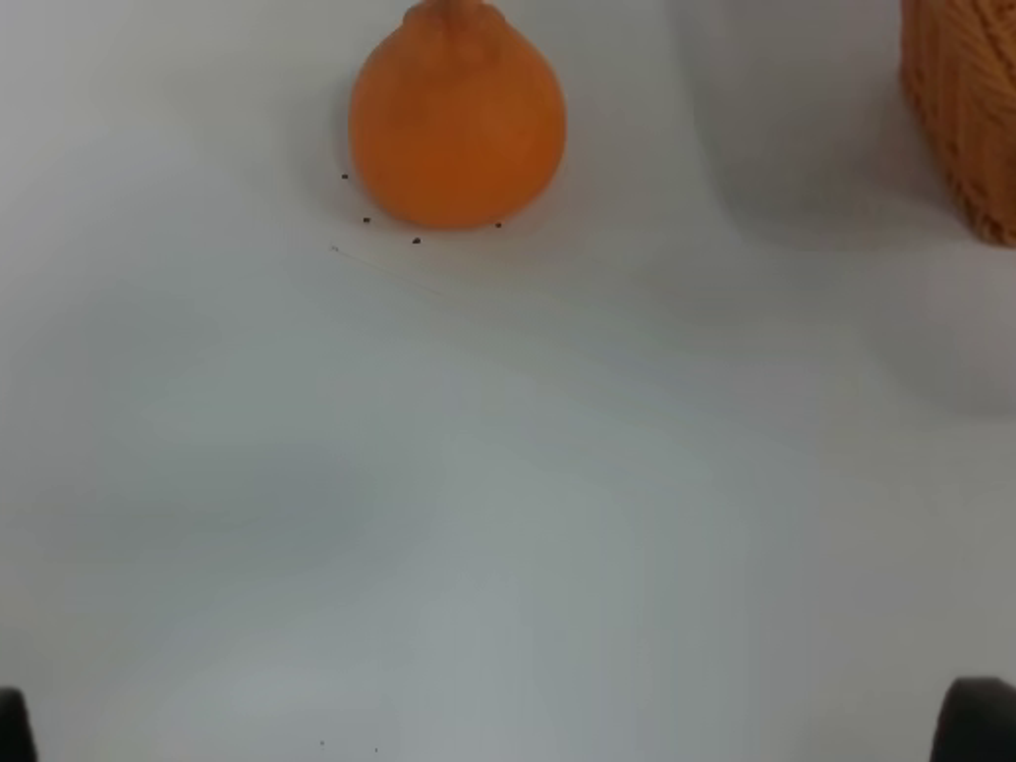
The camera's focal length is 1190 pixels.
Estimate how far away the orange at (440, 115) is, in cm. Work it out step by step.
Real size ≈ 8.3 cm
Edges: (348, 115), (564, 115)
Size in pixels = 564 - 348 = 216 px
Distance = focal length × real size / size in pixels = 1190 × 8.3 / 216 = 45.7 cm
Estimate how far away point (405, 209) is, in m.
0.47
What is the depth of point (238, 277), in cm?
47.7
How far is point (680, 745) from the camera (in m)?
0.36
